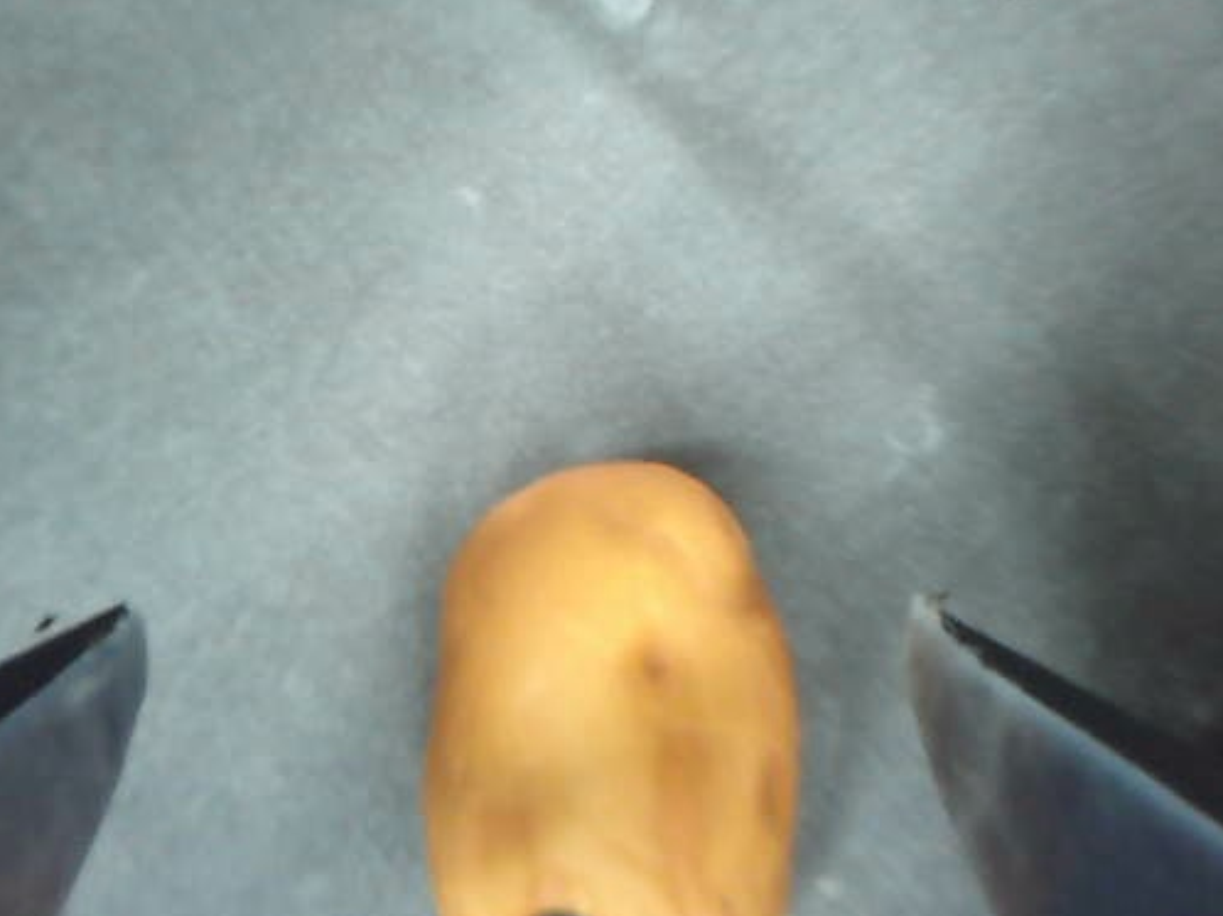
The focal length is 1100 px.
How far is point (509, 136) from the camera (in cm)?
23.1
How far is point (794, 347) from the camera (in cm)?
23.1
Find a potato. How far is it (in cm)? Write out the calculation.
Pixel: (610, 789)
Opposite edges: (434, 715), (795, 749)
Size in pixels = √((795 - 434)² + (749 - 715)²) = 363 px
Actual size ≈ 5.8 cm
Depth = focal length × actual size / size in pixels = 1100 × 5.8 / 363 = 17.6 cm
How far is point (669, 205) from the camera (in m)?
0.233
